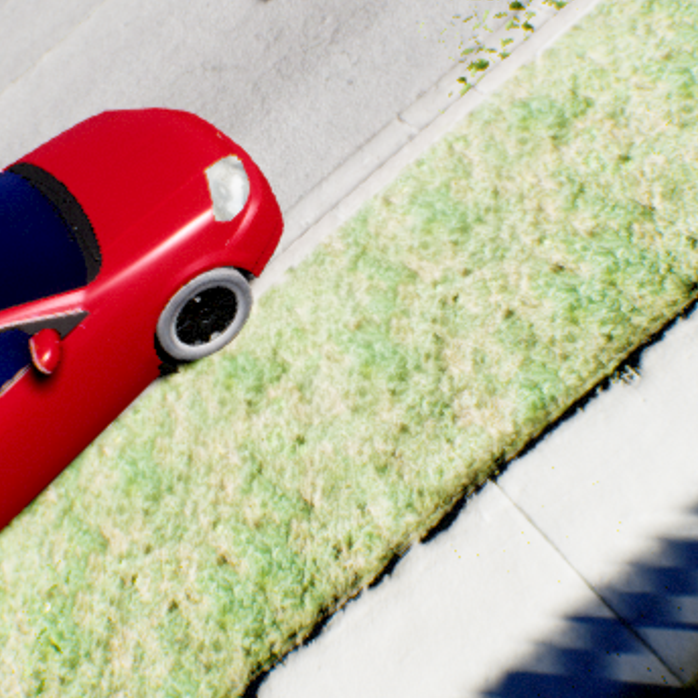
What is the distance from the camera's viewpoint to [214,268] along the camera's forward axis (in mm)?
3975

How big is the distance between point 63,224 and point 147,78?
278cm

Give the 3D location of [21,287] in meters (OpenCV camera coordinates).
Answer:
(-1.91, -0.37, 3.59)

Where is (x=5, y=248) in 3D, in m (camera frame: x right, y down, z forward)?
(-2.13, -0.62, 3.78)

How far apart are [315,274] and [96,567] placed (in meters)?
2.40

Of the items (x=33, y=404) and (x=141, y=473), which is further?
(x=141, y=473)

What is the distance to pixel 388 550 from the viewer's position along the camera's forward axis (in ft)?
12.2

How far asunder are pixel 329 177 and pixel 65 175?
1.93 metres

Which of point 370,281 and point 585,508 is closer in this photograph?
point 585,508

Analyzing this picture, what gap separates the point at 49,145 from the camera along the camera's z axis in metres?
4.51

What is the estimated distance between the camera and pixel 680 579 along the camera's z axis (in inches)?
130

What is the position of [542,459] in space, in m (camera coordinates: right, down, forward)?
(1.02, 0.57, 3.67)

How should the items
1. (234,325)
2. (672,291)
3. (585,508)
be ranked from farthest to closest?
(234,325) > (672,291) > (585,508)

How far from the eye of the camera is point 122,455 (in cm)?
446

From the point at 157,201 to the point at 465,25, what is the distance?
2926 mm

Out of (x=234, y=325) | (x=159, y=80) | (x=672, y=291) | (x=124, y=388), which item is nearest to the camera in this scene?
(x=672, y=291)

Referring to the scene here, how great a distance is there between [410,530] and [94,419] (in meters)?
2.08

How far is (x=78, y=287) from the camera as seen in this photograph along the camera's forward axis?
3.64m

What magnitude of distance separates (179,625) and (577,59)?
177 inches

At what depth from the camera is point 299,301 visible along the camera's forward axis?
14.7 feet

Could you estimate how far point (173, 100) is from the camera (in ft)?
19.0

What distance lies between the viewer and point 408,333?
4.14m

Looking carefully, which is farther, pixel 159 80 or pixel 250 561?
pixel 159 80
